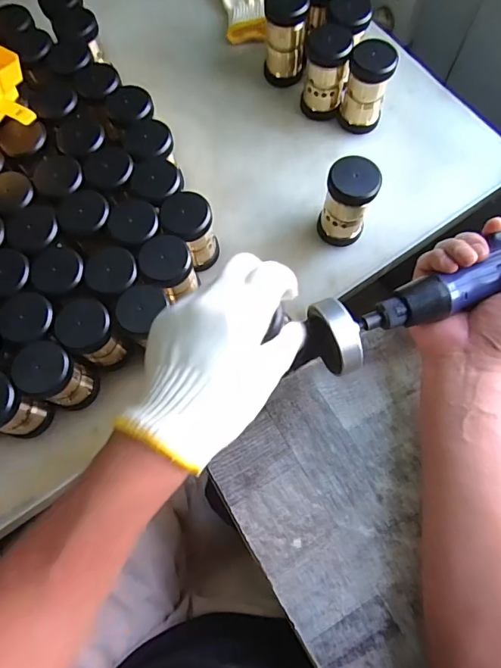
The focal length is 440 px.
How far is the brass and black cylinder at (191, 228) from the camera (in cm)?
42.0
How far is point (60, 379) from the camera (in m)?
0.360
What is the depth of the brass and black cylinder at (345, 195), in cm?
42.0
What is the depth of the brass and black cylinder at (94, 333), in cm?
38.8
